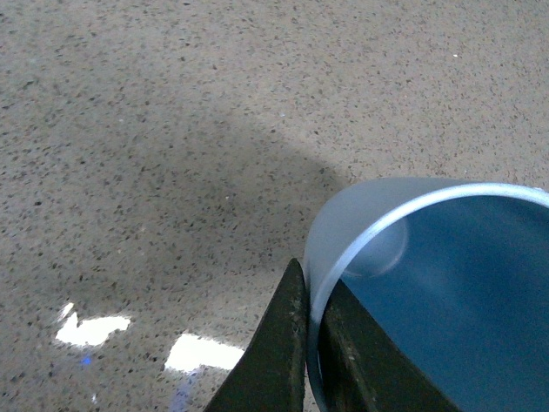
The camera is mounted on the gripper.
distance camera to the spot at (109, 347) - 6.6 inches
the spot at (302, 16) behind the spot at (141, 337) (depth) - 2.2 inches
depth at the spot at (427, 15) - 10.7 inches
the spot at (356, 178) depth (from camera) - 9.0 inches
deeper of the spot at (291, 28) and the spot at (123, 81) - the spot at (291, 28)
